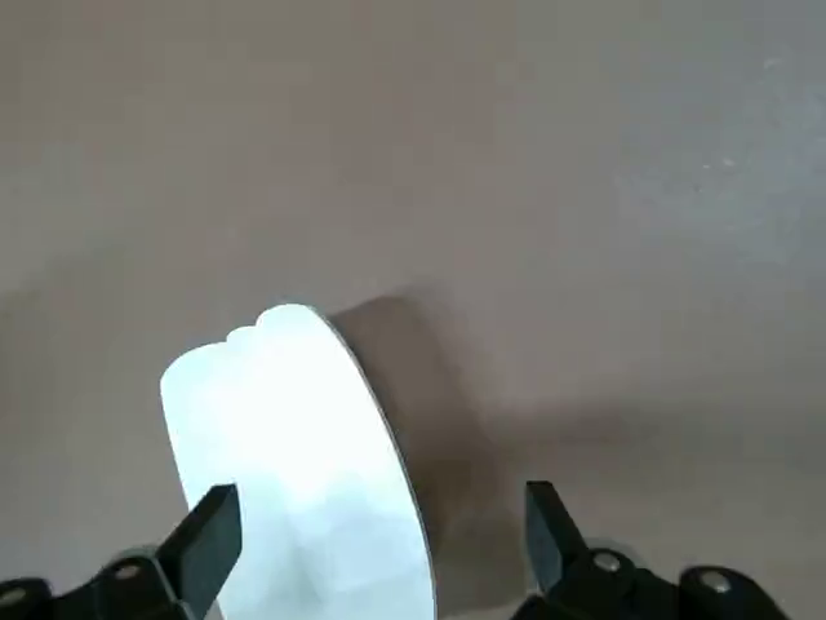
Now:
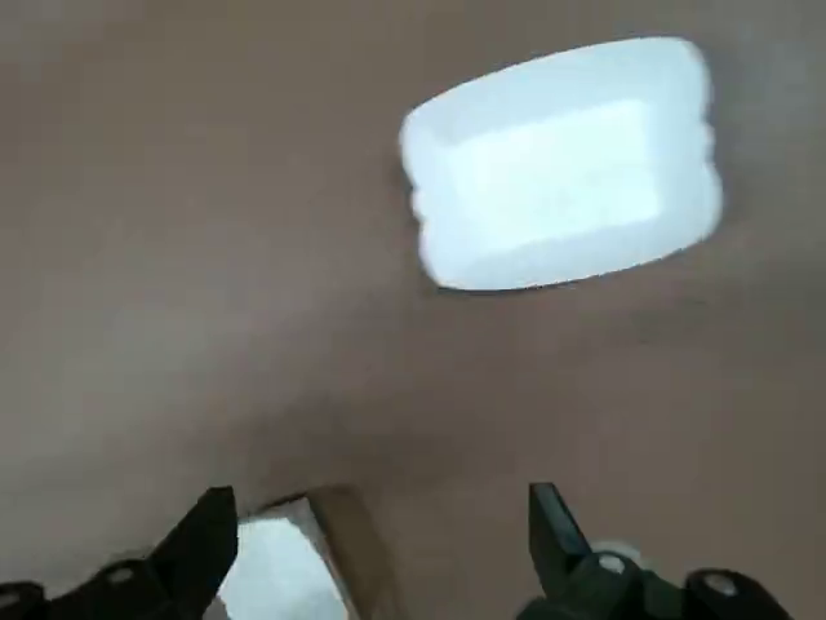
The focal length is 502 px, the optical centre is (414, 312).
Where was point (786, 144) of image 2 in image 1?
out of view
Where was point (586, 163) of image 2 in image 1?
out of view
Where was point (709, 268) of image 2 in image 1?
out of view
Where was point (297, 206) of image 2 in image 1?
[291, 59]
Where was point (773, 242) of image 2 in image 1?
out of view
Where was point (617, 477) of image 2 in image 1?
[800, 372]
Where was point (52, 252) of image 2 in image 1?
[36, 178]
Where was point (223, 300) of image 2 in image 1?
[206, 196]
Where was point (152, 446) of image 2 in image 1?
[121, 403]
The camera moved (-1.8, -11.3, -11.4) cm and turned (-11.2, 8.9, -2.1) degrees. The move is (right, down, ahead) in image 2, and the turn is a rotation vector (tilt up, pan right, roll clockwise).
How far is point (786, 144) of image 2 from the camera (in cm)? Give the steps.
In image 1: out of view, so can't triangulate
Depth ≈ 26.5 cm
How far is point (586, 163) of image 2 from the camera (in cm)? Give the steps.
In image 1: out of view, so can't triangulate
Depth ≈ 28.1 cm
